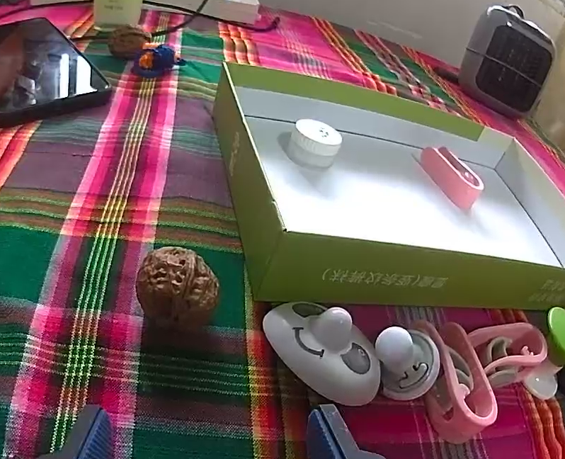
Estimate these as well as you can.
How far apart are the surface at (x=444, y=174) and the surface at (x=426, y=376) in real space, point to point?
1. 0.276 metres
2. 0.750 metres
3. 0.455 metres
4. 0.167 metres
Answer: 4.
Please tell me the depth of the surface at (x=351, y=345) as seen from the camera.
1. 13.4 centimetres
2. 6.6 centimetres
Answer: 1.
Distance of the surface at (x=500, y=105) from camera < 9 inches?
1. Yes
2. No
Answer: 2.
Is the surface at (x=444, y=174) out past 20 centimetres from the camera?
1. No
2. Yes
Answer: 2.
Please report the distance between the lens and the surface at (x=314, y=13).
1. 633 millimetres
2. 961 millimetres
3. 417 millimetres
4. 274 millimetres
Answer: 1.
